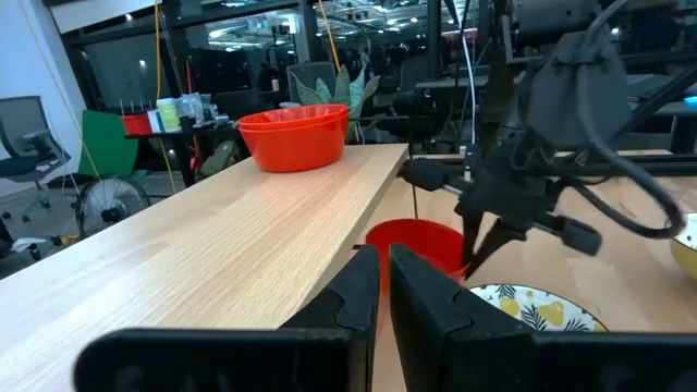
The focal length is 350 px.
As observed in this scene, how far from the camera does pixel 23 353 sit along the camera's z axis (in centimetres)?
15.7

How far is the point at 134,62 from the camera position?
3.844 metres

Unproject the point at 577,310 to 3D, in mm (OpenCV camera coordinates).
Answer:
(173, 85, 267)

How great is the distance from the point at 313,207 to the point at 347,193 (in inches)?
1.35

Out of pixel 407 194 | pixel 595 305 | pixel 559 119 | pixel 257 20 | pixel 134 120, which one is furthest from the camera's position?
pixel 257 20

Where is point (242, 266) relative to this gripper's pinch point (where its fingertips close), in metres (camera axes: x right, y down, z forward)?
(-0.074, 0.020, 0.096)

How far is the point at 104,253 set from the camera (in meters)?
0.247

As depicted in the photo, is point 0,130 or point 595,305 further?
point 0,130

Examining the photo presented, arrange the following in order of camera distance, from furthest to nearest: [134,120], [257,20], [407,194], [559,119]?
[257,20], [134,120], [407,194], [559,119]

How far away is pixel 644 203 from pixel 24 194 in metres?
5.036

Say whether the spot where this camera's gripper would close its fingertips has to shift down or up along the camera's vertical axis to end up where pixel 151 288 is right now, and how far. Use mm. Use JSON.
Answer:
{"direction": "down", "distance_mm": 30}

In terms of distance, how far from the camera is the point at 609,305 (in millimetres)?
345

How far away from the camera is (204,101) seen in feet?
9.841

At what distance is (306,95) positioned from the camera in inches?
29.74

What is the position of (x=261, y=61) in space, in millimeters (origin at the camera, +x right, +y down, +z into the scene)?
(-892, -1374, 3495)

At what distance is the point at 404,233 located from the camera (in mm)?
448

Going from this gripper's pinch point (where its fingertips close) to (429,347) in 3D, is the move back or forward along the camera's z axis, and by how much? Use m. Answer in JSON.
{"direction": "back", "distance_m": 0.043}

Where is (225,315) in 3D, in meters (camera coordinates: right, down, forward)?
(-0.059, 0.054, 0.165)

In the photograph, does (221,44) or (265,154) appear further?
(221,44)

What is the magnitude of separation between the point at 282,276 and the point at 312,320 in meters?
0.135

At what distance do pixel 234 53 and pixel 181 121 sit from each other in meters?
1.123

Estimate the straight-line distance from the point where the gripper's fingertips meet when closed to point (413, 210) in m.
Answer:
0.499

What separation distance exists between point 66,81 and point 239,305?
5.202 meters

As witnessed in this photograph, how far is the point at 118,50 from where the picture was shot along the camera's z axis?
3825 mm

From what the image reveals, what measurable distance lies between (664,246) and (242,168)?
52.6 cm

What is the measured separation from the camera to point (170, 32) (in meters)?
3.505
